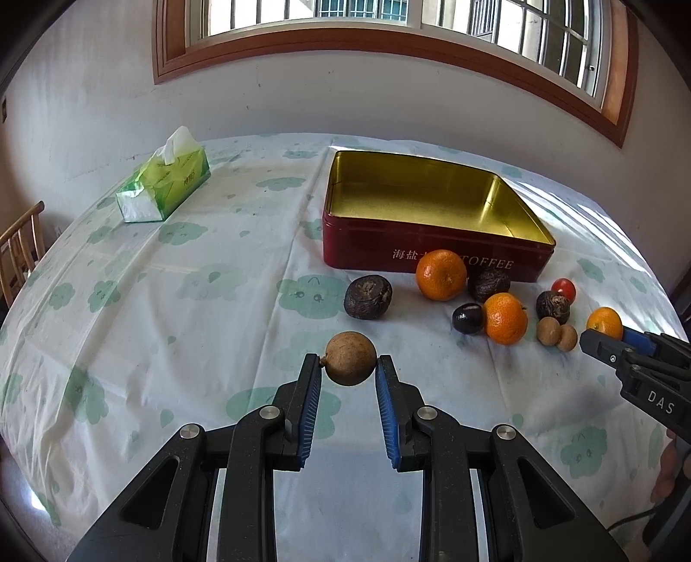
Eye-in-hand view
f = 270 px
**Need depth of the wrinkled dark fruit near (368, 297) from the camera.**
About 185 mm

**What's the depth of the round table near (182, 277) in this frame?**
About 216 mm

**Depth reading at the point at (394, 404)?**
About 78 mm

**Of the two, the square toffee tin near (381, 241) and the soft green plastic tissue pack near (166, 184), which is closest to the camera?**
The square toffee tin

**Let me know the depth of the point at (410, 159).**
About 315 mm

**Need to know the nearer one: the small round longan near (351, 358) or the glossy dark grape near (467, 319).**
The small round longan

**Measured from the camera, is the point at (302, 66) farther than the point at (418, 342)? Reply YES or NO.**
YES

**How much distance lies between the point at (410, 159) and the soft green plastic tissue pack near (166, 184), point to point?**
About 324 mm

